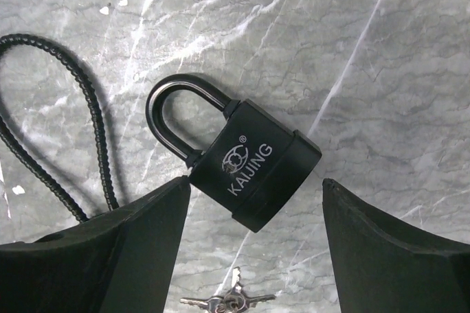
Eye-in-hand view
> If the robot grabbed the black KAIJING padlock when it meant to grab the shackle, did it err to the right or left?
right
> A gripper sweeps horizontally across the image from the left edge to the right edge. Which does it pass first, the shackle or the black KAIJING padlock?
the shackle
